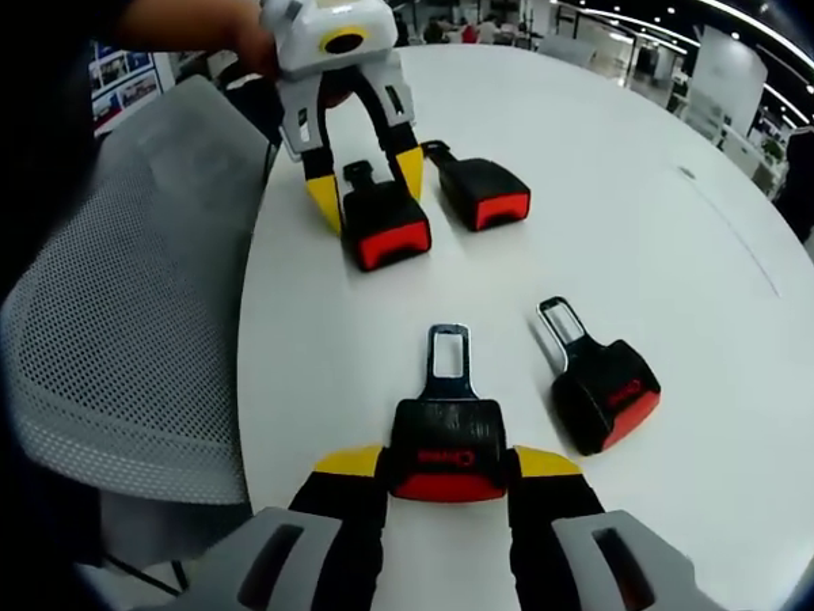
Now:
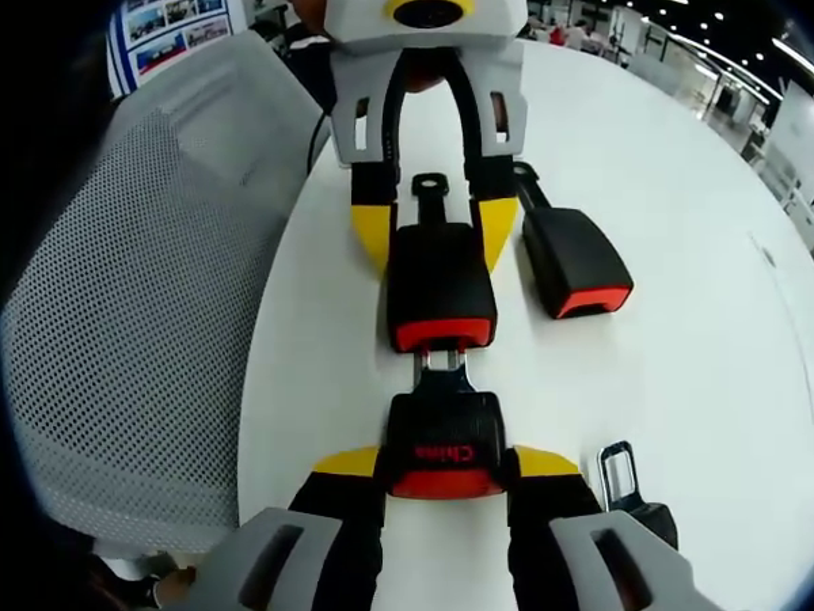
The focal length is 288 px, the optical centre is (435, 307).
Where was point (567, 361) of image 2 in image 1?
[494, 259]
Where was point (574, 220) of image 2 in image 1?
[477, 163]
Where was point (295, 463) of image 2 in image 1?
[286, 386]
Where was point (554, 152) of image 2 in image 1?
[463, 128]
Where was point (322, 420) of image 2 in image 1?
[305, 342]
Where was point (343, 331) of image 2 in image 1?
[313, 276]
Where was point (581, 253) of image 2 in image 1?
[482, 179]
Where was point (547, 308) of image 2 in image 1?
[467, 226]
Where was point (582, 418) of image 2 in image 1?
[518, 296]
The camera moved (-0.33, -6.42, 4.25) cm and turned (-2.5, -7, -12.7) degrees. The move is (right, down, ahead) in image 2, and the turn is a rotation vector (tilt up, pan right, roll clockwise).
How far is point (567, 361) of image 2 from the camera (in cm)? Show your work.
In image 1: (494, 259)
Lens distortion: too large to triangulate
Depth by eye: about 15.8 cm
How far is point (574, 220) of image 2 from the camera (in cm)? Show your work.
In image 1: (477, 163)
Lens distortion: too large to triangulate
Depth by eye: about 17.2 cm
